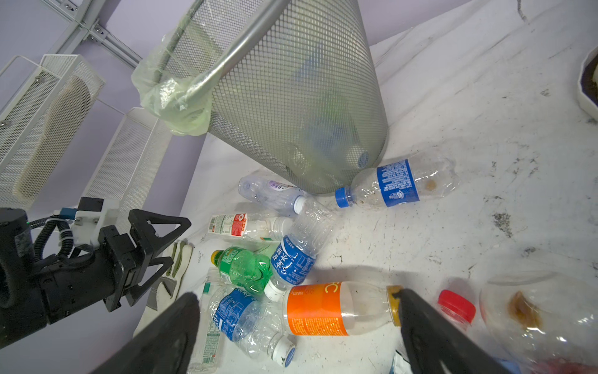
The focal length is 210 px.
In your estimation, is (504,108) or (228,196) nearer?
(504,108)

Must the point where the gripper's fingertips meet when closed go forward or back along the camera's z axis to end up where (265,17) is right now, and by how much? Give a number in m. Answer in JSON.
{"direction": "forward", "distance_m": 0.045}

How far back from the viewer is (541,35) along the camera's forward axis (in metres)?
0.298

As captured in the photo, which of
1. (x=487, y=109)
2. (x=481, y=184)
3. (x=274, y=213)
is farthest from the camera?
(x=274, y=213)

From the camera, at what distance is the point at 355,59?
0.223 m

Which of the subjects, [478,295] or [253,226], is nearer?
[478,295]

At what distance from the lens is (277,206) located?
40.0cm

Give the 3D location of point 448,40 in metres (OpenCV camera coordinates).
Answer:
(0.274, -0.235, 0.375)

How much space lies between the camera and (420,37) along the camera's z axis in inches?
16.21

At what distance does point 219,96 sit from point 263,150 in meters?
0.089

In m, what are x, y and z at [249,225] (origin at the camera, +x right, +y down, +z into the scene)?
(-0.086, 0.079, 0.399)

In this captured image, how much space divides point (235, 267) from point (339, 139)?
274 mm

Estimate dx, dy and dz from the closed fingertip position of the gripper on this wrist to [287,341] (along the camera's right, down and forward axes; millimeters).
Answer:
(-11, 173, 218)

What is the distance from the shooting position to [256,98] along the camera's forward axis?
184 mm

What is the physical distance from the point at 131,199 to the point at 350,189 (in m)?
0.498

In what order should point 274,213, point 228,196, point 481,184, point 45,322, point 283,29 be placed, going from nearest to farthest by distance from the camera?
1. point 283,29
2. point 45,322
3. point 481,184
4. point 274,213
5. point 228,196

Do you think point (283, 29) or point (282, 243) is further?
point (282, 243)

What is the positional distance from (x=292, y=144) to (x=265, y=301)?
271 millimetres

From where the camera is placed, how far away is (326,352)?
0.973 feet

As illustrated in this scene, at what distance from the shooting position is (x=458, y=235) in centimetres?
26.5

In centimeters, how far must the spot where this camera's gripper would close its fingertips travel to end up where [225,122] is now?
16.5

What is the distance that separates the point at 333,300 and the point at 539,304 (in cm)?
20.3

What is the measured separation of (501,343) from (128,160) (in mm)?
775

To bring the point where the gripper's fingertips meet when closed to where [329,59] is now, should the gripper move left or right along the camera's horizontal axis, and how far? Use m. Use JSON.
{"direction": "right", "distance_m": 0.033}

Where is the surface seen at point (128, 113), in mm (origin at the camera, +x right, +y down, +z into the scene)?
(-472, -180, 594)

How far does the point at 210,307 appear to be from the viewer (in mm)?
368

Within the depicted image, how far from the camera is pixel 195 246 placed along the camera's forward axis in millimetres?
570
